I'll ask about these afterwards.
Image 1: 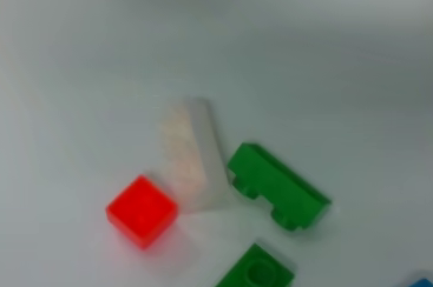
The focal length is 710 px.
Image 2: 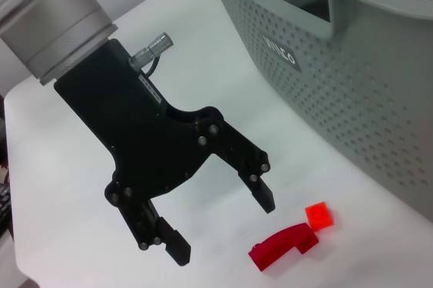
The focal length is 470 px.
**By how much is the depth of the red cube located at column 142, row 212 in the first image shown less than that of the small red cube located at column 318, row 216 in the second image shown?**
0.125 m.

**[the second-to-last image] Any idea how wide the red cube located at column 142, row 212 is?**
0.018 m.

